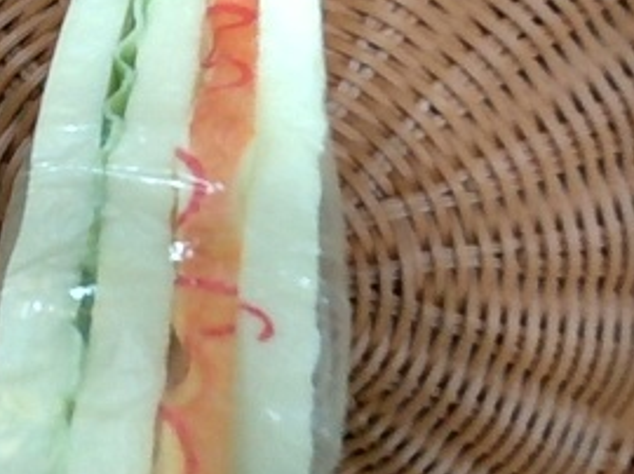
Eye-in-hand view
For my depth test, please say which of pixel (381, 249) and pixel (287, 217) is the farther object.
pixel (381, 249)
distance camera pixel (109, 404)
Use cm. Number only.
12.8
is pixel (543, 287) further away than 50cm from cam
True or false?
False
